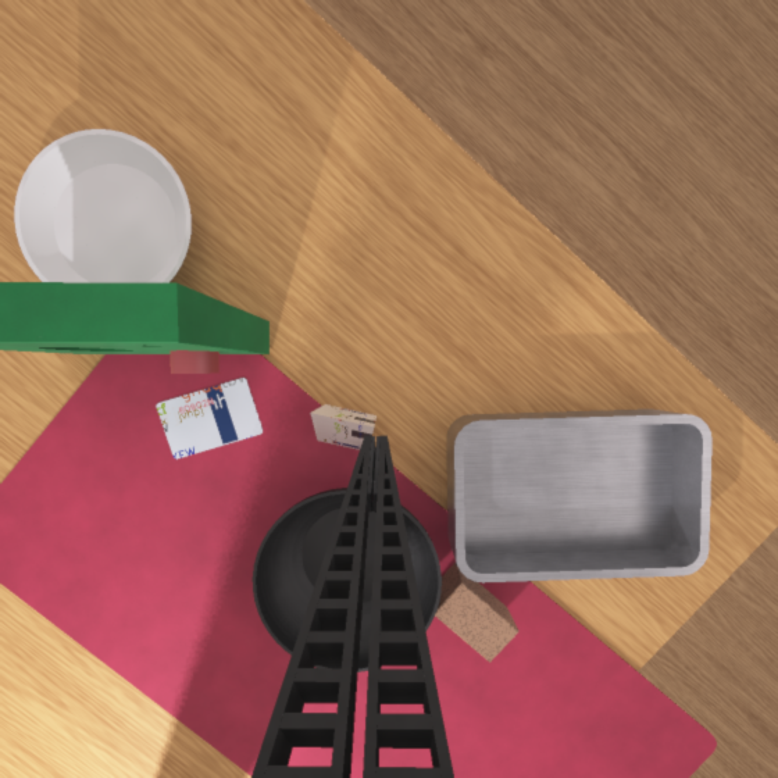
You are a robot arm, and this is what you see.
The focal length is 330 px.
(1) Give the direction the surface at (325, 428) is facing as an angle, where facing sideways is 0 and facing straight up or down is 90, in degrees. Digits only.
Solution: 29
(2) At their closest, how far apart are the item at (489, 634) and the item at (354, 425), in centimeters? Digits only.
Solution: 13.4
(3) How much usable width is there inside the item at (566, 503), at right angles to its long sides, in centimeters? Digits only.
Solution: 12.2
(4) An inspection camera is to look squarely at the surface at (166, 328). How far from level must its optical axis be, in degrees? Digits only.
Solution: 90
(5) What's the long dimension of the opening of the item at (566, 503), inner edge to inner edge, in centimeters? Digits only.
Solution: 19.8
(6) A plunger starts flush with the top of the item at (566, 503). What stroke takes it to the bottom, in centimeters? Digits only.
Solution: 2.9
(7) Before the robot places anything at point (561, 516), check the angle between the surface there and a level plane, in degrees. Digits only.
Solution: 0
